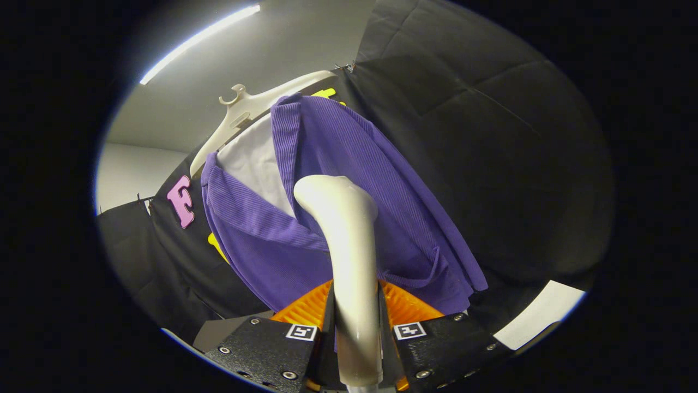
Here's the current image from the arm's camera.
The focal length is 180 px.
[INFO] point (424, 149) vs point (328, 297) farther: point (424, 149)
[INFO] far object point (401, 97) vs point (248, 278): point (401, 97)
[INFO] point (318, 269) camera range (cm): 20.9
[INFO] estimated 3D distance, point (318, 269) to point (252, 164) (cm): 18.0
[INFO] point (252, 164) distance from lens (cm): 20.3
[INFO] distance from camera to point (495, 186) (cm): 51.0
